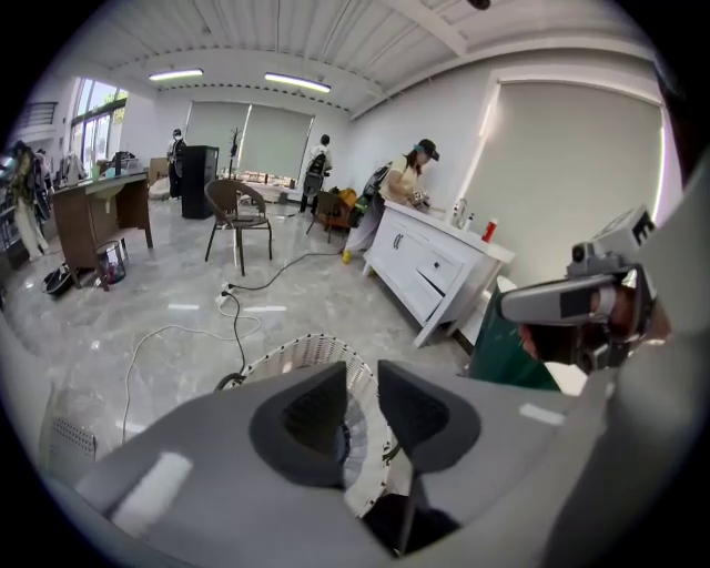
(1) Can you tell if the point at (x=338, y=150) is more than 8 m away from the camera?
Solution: No
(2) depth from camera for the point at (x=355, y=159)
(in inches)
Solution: Depth: 128.6 in.
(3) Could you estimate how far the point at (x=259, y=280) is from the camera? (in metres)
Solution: Roughly 1.167 m from the viewpoint.
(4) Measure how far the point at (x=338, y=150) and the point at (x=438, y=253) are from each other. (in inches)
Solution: Estimated: 180.4 in.
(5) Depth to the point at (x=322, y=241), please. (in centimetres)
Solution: That's 224.3 cm.
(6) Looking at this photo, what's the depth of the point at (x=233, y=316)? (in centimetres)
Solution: It's 82.4 cm away.
